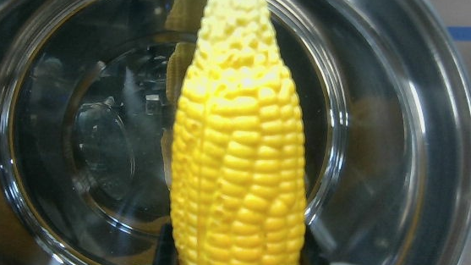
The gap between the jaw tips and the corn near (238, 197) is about 0.054 m.
